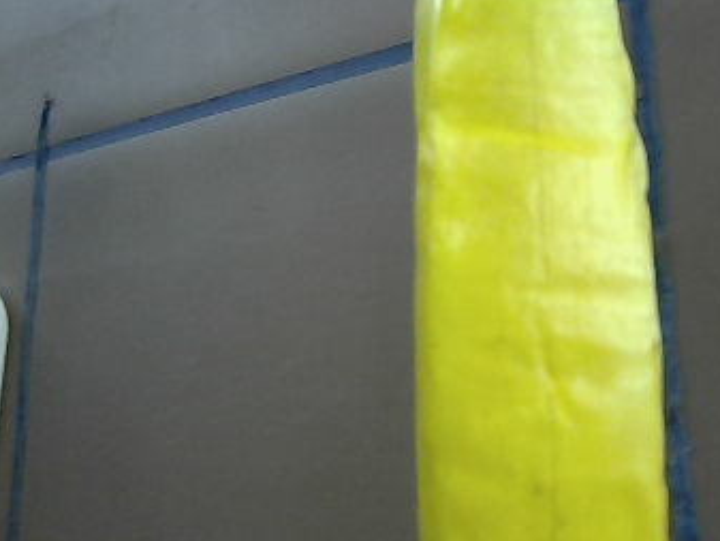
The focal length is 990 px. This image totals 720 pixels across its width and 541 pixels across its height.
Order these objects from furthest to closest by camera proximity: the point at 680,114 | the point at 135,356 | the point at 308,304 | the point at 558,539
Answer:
the point at 135,356 → the point at 308,304 → the point at 680,114 → the point at 558,539

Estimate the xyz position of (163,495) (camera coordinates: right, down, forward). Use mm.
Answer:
(-100, 114, 531)

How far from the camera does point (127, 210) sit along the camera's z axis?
1.907 feet

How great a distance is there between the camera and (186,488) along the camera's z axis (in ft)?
1.712

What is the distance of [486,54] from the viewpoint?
12.7 centimetres

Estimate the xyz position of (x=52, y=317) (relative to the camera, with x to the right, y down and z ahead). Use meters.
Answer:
(-0.182, 0.027, 0.609)

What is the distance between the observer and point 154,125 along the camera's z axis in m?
0.577

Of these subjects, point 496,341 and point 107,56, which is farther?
point 107,56

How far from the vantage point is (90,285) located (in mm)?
592

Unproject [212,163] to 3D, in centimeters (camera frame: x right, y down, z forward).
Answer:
(-8.0, -5.8, 54.2)

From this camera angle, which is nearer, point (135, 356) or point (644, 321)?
point (644, 321)

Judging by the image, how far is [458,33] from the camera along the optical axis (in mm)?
128

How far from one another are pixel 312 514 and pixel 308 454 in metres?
0.027

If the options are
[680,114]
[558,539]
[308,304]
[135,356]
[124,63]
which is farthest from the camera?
[124,63]

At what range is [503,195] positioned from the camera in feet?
0.407

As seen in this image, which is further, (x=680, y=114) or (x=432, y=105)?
(x=680, y=114)

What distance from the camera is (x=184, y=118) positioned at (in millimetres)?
563

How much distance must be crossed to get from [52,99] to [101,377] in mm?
189

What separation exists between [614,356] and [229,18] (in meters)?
0.467

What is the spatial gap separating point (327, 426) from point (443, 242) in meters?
0.354

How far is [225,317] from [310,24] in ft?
0.519

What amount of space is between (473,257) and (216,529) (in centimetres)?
41.1

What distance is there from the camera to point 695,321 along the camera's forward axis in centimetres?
36.8
